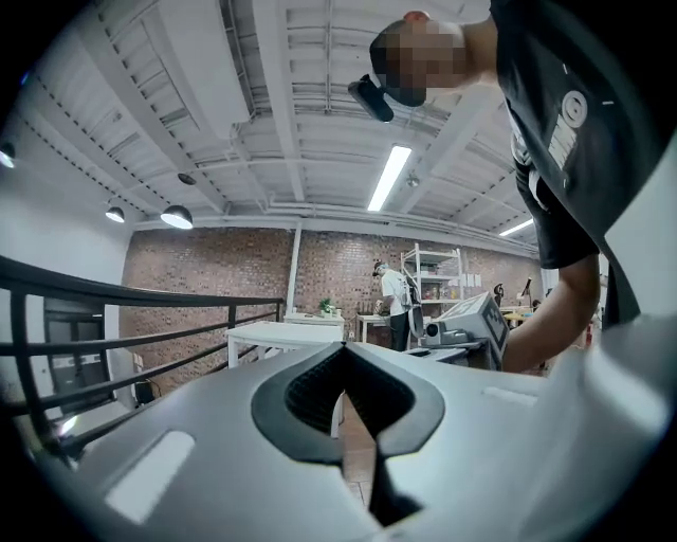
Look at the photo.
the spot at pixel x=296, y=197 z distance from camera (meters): 2.62
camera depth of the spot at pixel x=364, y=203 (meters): 3.20
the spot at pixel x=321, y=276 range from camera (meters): 3.05
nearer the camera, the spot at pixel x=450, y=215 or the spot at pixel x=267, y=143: spot at pixel x=267, y=143
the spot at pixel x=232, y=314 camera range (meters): 1.22
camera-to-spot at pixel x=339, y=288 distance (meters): 3.03
